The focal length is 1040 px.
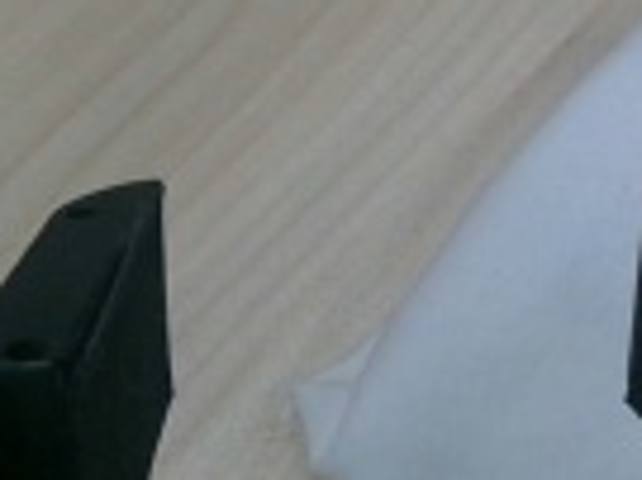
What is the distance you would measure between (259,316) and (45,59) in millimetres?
87

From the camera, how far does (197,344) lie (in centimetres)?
22.3

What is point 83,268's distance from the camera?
0.087 metres

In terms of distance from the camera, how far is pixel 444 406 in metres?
0.196

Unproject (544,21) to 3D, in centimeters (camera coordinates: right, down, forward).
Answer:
(5.3, -5.2, 24.2)

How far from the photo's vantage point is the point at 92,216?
0.320 ft

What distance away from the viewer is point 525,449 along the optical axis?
19.6 centimetres

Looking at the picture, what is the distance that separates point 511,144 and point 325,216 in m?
0.045

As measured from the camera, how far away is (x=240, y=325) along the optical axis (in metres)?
0.223

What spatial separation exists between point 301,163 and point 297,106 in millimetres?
15

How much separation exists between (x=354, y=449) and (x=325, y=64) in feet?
0.306

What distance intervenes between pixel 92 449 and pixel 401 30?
183mm

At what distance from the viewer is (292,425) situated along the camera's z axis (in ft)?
0.704

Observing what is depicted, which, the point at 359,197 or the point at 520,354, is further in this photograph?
the point at 359,197

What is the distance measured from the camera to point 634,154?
0.192 meters

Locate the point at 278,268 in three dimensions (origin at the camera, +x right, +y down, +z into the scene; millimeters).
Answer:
(-9, 6, 227)

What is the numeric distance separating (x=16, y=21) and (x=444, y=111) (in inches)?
4.34

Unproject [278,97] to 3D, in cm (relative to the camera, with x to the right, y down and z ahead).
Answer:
(-1.0, -3.4, 24.2)

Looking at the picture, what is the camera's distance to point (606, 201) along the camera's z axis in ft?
0.626
